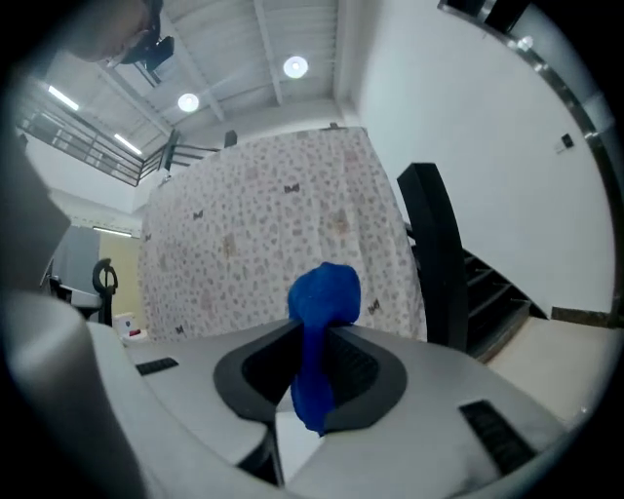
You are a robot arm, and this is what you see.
Measure the straight-line distance from the cloth @ (319, 321) to pixel (398, 282). Answer in millimetres. Number only.
768
Measured from the camera, is pixel (202, 287) farther than the cloth @ (319, 321)? (Y/N)
Y
How far does pixel (398, 282) lie from the point of view of this shot? Answer in millimetres. Number only.
710
